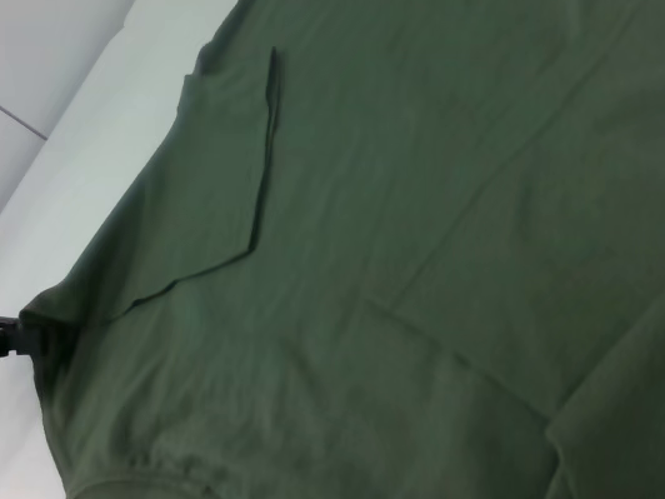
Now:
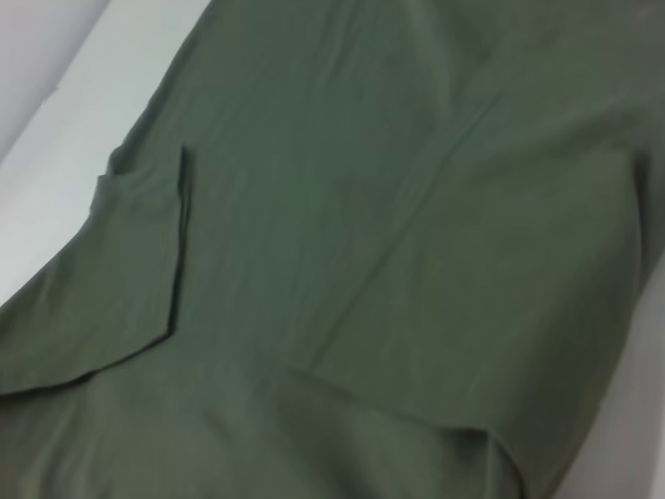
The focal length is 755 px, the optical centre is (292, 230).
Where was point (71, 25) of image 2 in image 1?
out of view
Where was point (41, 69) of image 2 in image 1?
[106, 6]
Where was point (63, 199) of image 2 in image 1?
[131, 162]
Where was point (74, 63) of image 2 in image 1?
out of view
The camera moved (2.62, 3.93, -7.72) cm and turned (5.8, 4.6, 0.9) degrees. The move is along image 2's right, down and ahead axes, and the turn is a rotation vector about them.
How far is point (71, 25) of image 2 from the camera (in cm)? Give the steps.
Match in image 1: out of view, so can't triangulate
Estimated depth ≈ 107.7 cm
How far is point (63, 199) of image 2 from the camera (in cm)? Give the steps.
Match in image 1: (131, 162)
Lens distortion: small
Without the rotation = (131, 162) rotated by (-5.8, -4.6, -0.9) degrees = (67, 241)
Disparity in y = 241 - 199 = 42 px
Pixels from centre = 241 - 230 = 11 px
Depth = (focal length * move down - pixels from centre * move ahead) / disparity = (755 * 3.93 - 11 * (-7.72)) / 42 = (2967.15 - (-84.92)) / 42 = 3052.07 / 42 = 72.7 cm
